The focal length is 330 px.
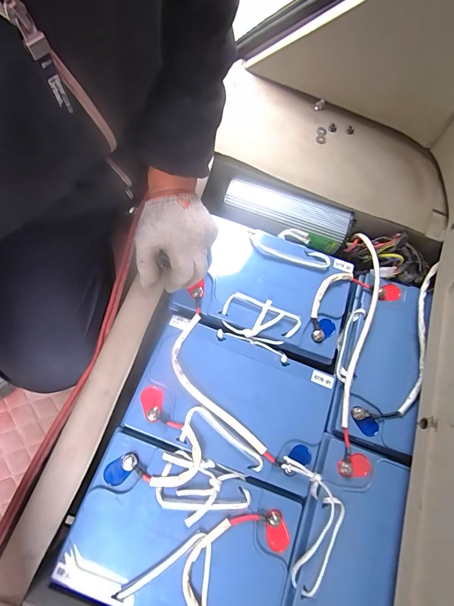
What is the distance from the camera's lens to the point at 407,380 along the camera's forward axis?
48.1cm

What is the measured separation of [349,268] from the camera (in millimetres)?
523

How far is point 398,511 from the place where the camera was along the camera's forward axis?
408mm

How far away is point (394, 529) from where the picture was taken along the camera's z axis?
1.322 feet

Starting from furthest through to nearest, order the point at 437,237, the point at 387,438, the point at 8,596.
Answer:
the point at 437,237
the point at 387,438
the point at 8,596

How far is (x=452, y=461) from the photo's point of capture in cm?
34.5

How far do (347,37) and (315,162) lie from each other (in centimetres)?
37.4

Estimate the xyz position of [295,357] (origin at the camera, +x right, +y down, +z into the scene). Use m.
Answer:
(0.097, 0.077, 0.470)

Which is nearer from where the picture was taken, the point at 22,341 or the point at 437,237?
the point at 22,341

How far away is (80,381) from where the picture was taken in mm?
391

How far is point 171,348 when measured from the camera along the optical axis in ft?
1.455

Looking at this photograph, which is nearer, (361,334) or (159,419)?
(159,419)

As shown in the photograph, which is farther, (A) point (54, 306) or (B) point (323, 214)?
(B) point (323, 214)

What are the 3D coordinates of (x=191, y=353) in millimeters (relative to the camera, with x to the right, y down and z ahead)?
(-48, 69, 441)

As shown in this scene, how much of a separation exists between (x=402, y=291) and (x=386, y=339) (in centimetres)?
8.1

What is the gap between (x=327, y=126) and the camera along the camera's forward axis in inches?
22.86

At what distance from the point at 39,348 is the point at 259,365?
0.906 ft

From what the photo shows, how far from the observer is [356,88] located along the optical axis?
71.9 cm

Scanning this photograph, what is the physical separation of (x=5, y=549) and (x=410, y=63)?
0.935 m

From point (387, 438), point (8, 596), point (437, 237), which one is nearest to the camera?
point (8, 596)

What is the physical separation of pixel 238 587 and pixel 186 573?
0.061 m

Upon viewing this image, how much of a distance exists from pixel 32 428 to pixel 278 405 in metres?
0.487

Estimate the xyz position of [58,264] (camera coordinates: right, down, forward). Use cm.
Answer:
(-20.4, -4.6, 39.6)
